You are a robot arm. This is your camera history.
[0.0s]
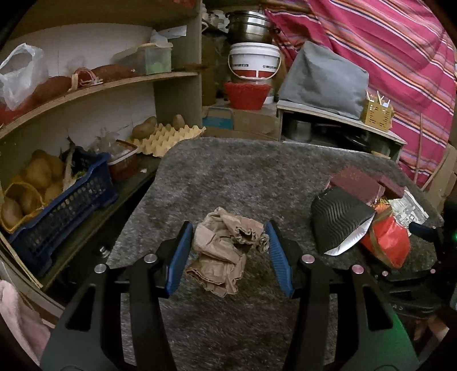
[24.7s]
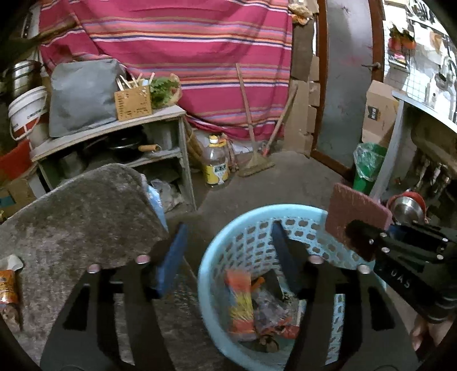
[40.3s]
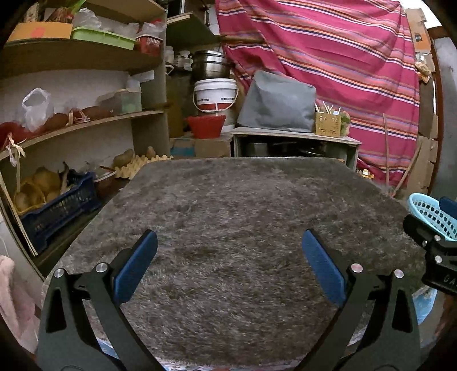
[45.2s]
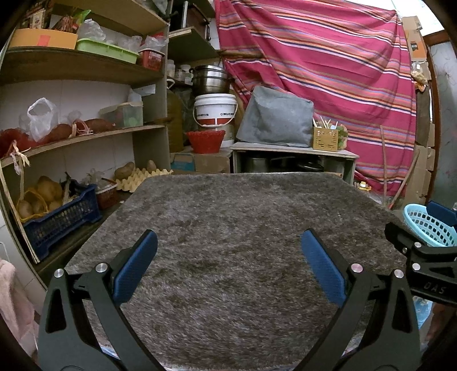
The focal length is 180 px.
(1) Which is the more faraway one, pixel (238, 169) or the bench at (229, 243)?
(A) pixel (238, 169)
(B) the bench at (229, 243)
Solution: A
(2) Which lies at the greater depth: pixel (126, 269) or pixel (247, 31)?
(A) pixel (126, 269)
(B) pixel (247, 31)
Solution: B
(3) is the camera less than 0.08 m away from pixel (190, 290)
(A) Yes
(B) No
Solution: B
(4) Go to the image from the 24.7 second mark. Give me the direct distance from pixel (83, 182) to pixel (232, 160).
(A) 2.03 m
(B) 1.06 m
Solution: B
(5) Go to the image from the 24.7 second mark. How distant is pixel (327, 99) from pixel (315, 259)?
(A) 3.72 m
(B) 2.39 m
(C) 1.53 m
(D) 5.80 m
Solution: C
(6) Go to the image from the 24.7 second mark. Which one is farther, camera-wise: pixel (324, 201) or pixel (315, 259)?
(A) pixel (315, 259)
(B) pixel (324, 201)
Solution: B
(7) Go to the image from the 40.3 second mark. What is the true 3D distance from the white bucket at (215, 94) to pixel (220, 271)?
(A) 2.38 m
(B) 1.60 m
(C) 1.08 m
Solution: C
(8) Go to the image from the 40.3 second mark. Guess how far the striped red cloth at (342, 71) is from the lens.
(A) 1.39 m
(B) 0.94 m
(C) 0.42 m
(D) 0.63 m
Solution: B
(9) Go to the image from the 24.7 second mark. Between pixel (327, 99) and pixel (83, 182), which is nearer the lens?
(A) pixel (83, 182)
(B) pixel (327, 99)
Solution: A
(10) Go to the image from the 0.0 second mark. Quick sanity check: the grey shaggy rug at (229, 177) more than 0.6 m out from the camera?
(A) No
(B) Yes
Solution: A
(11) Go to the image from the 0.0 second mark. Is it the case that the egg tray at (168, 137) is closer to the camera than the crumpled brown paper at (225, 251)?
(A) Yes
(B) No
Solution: B
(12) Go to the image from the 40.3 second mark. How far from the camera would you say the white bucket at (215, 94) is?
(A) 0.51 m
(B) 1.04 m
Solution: B
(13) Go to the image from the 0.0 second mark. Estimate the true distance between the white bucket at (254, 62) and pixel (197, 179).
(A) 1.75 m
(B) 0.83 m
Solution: B
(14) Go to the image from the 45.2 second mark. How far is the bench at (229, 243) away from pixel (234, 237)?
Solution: 0.02 m
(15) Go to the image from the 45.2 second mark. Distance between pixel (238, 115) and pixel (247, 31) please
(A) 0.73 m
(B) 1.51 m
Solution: A
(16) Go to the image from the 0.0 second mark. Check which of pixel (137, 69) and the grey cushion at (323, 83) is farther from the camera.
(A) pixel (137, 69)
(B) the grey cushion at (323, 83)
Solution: B
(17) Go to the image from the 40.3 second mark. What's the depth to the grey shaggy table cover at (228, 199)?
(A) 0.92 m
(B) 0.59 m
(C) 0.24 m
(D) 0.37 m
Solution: D
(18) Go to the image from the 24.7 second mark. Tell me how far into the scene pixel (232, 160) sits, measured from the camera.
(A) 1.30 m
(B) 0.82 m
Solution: A
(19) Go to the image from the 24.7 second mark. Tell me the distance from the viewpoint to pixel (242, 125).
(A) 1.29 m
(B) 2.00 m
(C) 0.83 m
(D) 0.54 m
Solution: A
